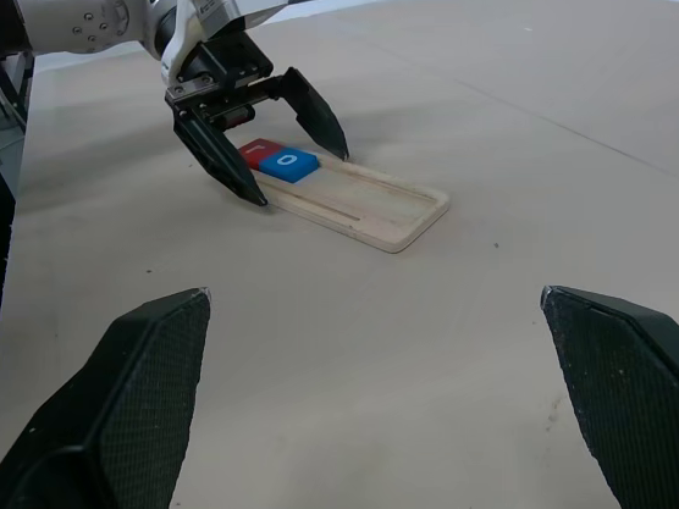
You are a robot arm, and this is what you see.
**Question:** How far is pixel x=624, y=354 from where the picture was taken in cm? Number only.
**Answer:** 7.5

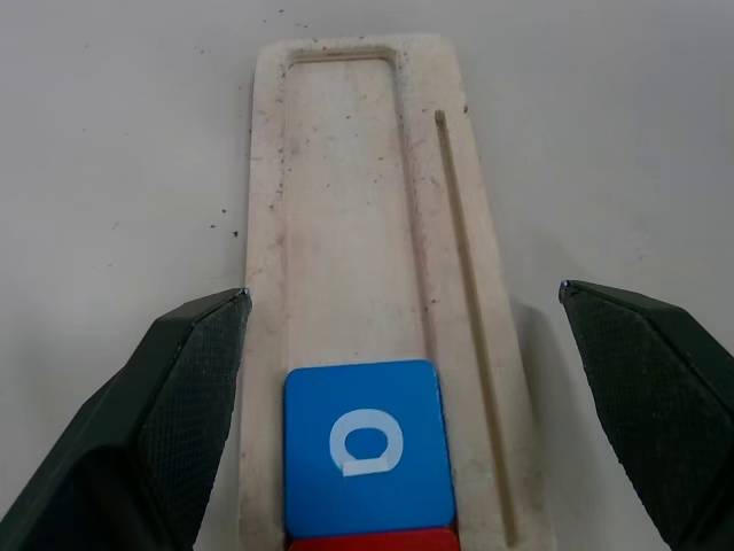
**Question:** How far is pixel x=379, y=217 from where the picture was taken in cm? Number only.
**Answer:** 11.9

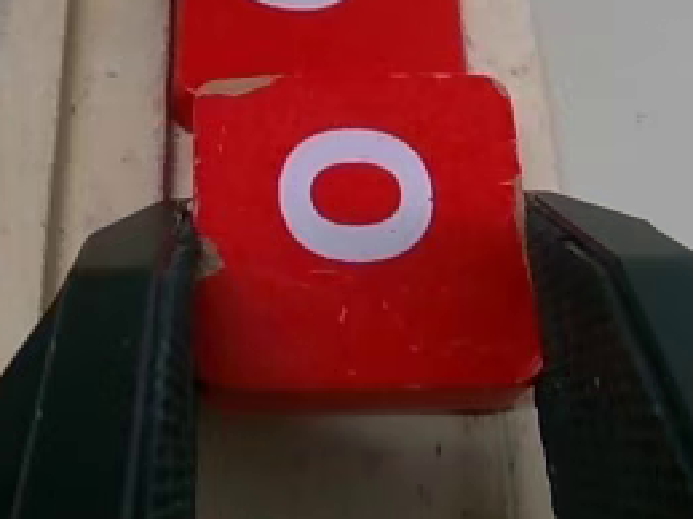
**Question:** How far is pixel x=595, y=20 from where the picture was taken in cm? Number only.
**Answer:** 13.5

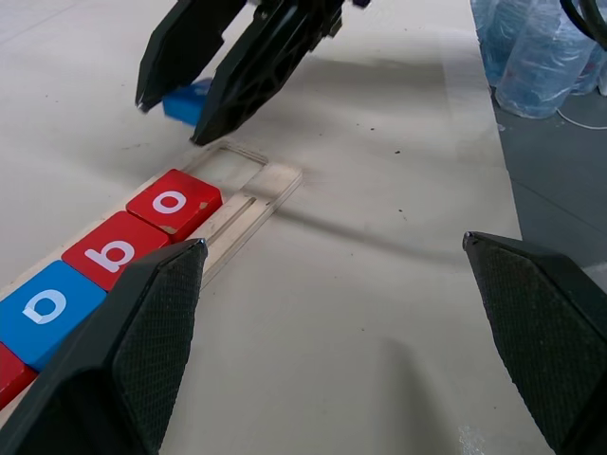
**Question:** How far is pixel x=15, y=362 from where the picture was taken in cm? Number only.
**Answer:** 11.5

